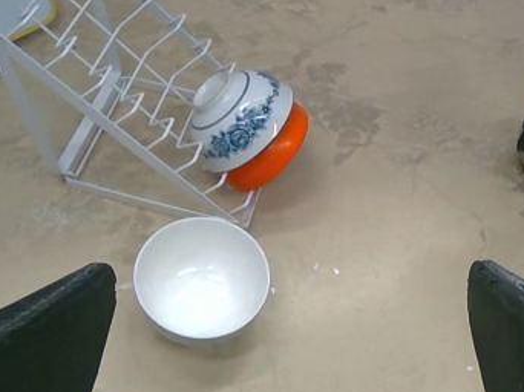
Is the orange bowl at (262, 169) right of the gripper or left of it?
Left.

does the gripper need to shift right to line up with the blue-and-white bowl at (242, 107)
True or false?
False.

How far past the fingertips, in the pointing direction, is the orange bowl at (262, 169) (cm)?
31.5 centimetres.

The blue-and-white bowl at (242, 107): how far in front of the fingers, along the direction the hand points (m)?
0.341 metres.

